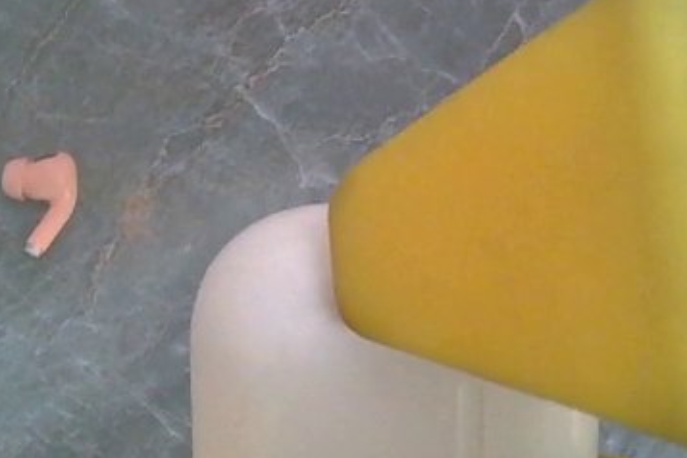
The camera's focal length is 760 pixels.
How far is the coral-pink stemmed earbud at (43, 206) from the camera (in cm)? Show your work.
Actual span ≈ 2.7 cm
Endpoints: (37, 159), (49, 247)
Apparent span = √((49 − 37)² + (247 − 159)²) = 89 px
Depth = focal length × actual span / apparent span = 760 × 2.7 / 89 = 23.1 cm
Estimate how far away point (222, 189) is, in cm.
26.6
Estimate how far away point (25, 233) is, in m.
0.235
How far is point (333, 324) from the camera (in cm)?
7.1
